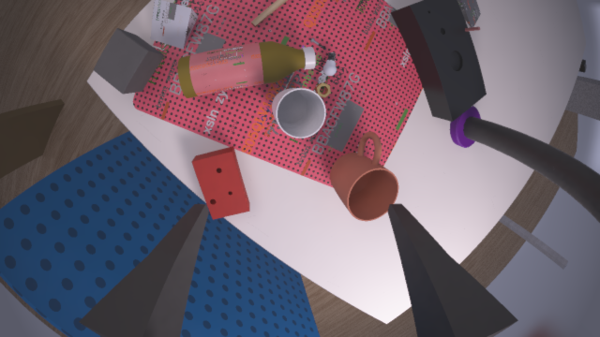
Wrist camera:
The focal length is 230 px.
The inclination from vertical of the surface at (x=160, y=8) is 51 deg.
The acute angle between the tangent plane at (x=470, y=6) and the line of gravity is 73 deg.
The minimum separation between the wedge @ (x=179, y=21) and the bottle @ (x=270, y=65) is 24 mm.
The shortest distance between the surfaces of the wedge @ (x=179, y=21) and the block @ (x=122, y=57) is 7 mm.
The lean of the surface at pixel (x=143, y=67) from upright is 1 deg.
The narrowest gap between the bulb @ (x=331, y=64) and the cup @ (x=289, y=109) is 43 mm.
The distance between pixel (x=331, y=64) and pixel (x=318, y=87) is 38 mm.
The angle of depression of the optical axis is 66 deg.
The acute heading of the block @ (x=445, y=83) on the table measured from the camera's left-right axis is 59 deg.
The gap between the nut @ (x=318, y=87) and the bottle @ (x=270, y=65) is 29 mm.
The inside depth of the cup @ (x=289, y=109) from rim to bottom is 77 mm.
